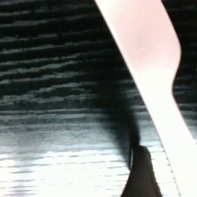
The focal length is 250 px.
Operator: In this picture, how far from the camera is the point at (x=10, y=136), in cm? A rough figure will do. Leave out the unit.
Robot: 12
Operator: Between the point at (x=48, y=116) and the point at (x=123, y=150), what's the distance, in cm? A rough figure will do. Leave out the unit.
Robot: 4
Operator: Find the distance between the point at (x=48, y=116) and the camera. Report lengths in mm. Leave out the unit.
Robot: 112
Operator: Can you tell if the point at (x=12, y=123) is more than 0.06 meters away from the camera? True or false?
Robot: true
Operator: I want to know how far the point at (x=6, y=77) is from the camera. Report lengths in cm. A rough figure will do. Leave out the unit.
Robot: 10
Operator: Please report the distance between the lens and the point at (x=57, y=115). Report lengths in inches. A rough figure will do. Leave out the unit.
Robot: 4
